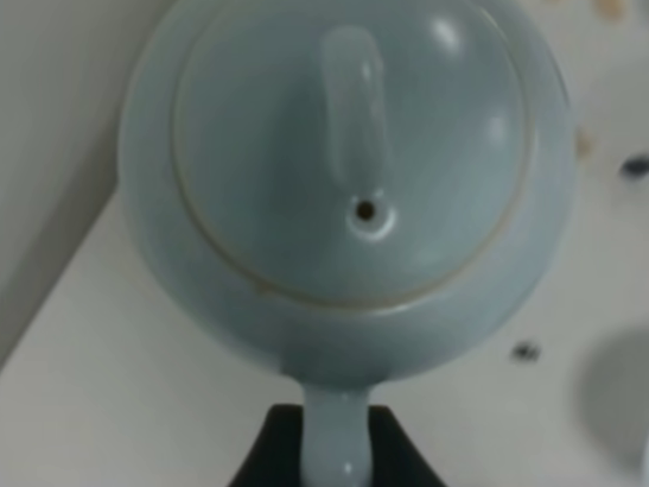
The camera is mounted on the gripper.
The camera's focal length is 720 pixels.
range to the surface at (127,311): 13 inches
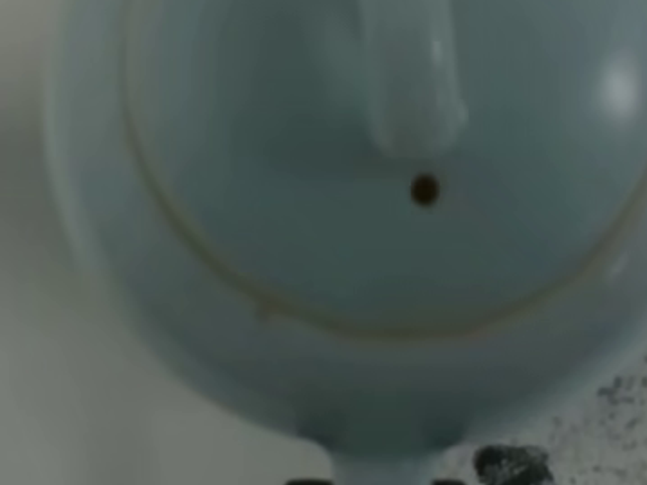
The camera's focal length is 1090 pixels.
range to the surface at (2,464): 7 inches
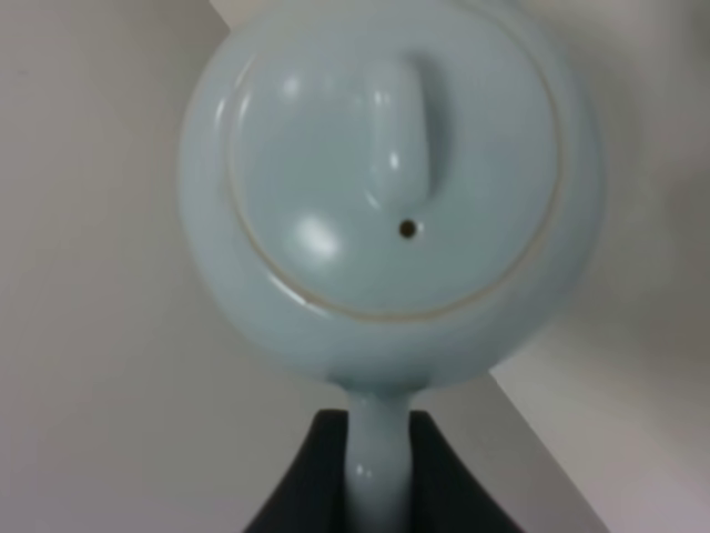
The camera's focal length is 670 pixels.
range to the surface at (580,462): 11 inches
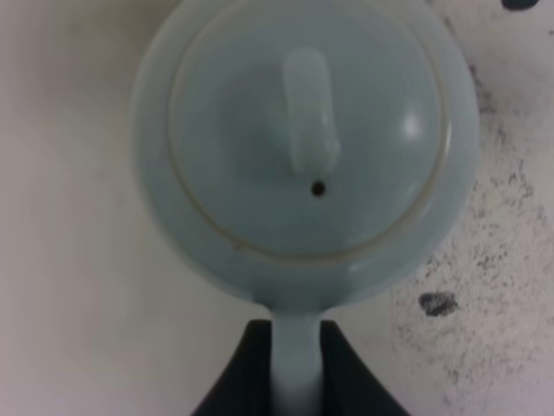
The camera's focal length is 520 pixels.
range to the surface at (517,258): 7 inches
